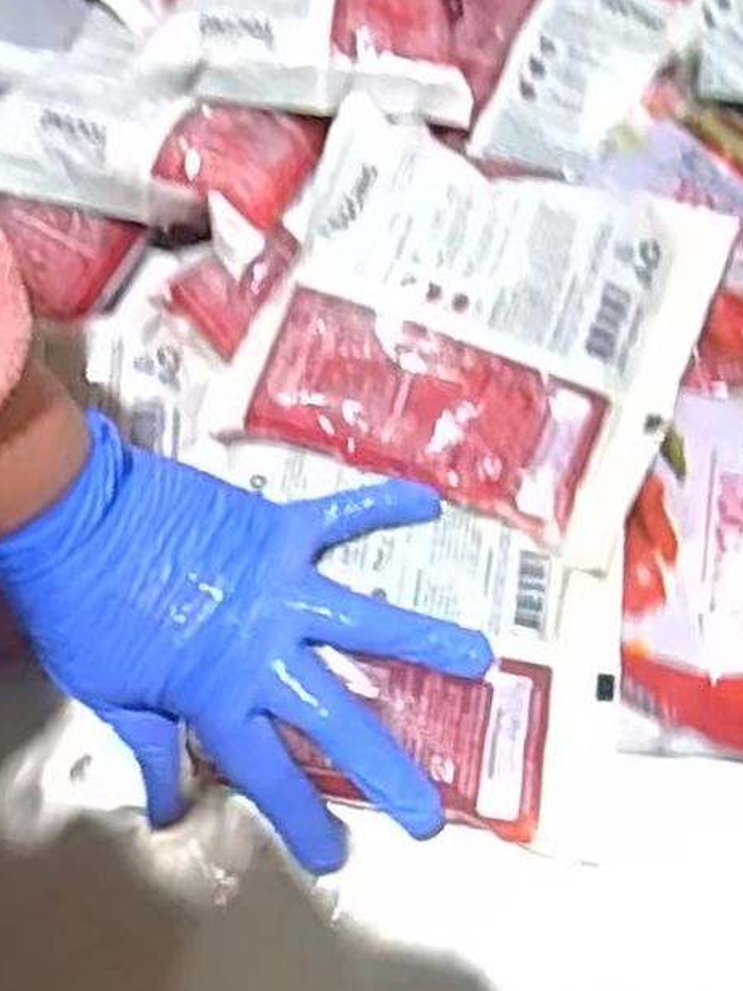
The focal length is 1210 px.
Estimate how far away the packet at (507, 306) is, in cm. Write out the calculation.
Opposite edges: (294, 211), (690, 365)
Real span: about 16.6 cm
Span in the image = sqrt((690 - 294)^2 + (365 - 211)^2) = 425 px
Depth = focal length * real span / span in the image = 1210 * 16.6 / 425 = 47.3 cm
